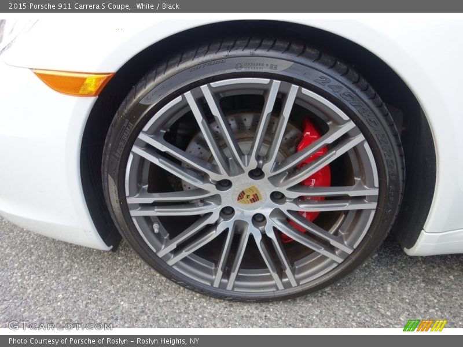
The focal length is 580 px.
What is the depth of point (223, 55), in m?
1.196
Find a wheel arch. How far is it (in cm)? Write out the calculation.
Position in the image: (271, 29)
Opposite edges: (91, 110), (427, 121)
Apparent span = sqrt((427 - 91)^2 + (121 - 110)^2) = 336 px
Physical span: about 75.1 cm
Depth = focal length * physical span / apparent span = 580 * 75.1 / 336 = 129.6 cm
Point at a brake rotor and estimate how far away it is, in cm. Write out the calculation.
Position in the image: (286, 150)
Opposite edges: (198, 132), (330, 172)
Apparent span = sqrt((330 - 198)^2 + (172 - 132)^2) = 138 px
Physical span: about 32.2 cm
Depth = focal length * physical span / apparent span = 580 * 32.2 / 138 = 135.3 cm
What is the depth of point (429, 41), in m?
1.122
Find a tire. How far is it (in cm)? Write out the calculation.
Position in the image: (252, 167)
Opposite edges: (104, 162), (403, 176)
Apparent span = sqrt((403 - 104)^2 + (176 - 162)^2) = 299 px
Physical span: about 67.7 cm
Depth = focal length * physical span / apparent span = 580 * 67.7 / 299 = 131.3 cm
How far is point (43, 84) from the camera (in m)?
1.208
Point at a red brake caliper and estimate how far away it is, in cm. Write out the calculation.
Position in the image: (316, 177)
Opposite edges: (304, 231), (311, 122)
Apparent span = sqrt((311 - 304)^2 + (231 - 122)^2) = 109 px
Physical span: about 26.3 cm
Depth = focal length * physical span / apparent span = 580 * 26.3 / 109 = 139.9 cm
